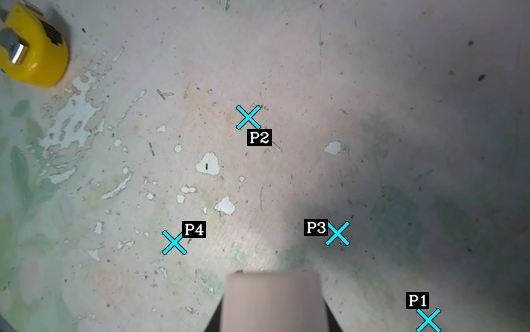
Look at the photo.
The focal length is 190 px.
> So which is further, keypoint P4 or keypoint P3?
The farther one is keypoint P4.
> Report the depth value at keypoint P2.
Maybe 15.1 cm.
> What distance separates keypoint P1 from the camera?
The depth is 12.6 cm.
